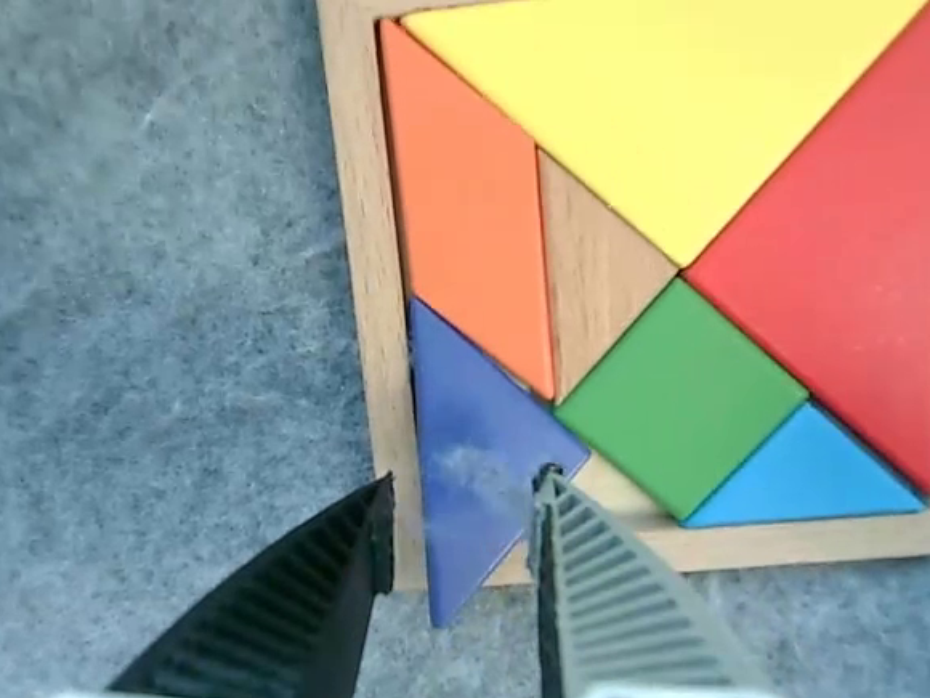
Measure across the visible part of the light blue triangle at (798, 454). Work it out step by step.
Real size ≈ 2.3 cm
Edge pixels: (795, 410), (803, 519)
Size in the image = sqrt((803 - 795)^2 + (519 - 410)^2) = 109 px
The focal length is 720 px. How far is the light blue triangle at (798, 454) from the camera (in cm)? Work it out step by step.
Distance from the camera = focal length * real size / size in the image = 720 * 2.3 / 109 = 15.2 cm
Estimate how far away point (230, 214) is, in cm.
14.6
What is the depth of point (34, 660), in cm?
17.3
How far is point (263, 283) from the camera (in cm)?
14.9
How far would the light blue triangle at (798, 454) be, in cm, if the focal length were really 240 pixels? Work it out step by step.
Distance from the camera = focal length * real size / size in the image = 240 * 2.3 / 109 = 5.1 cm
